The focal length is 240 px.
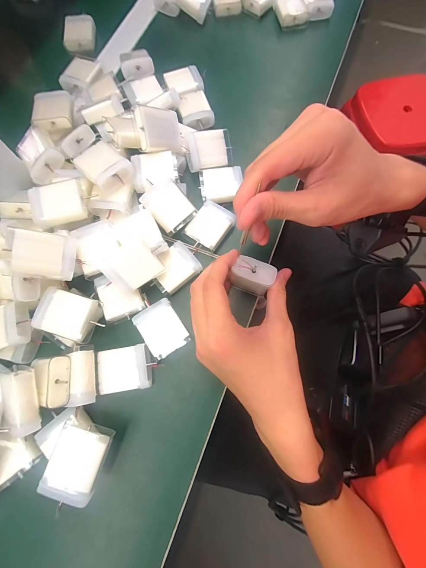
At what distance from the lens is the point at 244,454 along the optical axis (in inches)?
13.99

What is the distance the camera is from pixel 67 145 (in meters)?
0.27

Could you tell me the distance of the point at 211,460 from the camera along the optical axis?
355mm

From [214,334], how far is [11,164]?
295 mm

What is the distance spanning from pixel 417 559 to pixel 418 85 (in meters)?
1.12

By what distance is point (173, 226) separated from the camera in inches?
10.51

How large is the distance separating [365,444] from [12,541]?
15.39 inches

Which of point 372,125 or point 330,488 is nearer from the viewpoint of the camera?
point 330,488

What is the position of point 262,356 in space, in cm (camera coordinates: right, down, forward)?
(3.9, 5.7, 19.4)

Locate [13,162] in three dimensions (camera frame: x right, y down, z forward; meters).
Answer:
(-0.222, -0.135, 0.271)

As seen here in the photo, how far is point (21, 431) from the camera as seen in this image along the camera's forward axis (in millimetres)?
192

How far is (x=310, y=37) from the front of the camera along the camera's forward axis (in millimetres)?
381

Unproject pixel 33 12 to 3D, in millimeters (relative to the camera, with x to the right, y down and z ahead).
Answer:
(-318, -481, 432)

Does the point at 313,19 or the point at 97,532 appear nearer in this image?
the point at 97,532

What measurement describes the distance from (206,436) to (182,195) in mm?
243

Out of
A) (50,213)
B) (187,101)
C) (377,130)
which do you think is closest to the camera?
(50,213)

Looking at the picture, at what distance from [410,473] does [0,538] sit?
0.39 meters

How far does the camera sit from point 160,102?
0.970 ft

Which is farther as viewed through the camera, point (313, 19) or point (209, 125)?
point (313, 19)

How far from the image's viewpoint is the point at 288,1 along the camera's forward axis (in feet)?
1.21

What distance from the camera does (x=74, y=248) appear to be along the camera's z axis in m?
0.23

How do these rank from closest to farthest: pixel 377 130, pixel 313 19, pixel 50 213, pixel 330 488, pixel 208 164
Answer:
pixel 330 488 → pixel 50 213 → pixel 208 164 → pixel 313 19 → pixel 377 130

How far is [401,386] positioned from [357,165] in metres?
0.26
